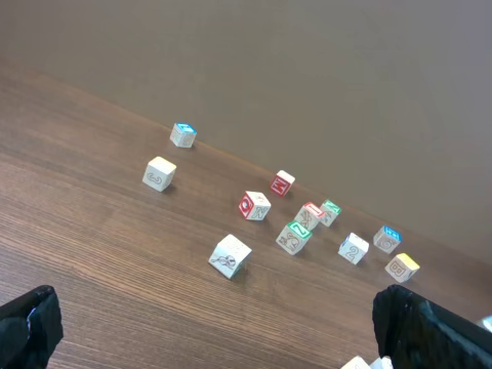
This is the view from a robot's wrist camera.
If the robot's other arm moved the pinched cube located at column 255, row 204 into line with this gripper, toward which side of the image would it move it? Left
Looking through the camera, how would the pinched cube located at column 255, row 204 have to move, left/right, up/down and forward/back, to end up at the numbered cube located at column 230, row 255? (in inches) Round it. Left 1 inch, down 2 inches and back 4 inches
